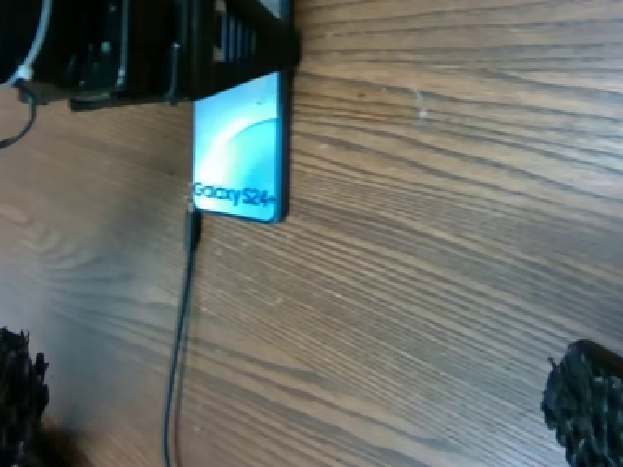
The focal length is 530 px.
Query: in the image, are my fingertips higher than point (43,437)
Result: yes
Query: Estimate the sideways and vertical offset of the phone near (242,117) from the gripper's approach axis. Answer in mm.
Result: left 38 mm, then down 23 mm
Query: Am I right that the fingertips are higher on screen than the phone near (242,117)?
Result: no
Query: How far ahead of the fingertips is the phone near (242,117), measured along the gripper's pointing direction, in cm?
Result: 20.9 cm
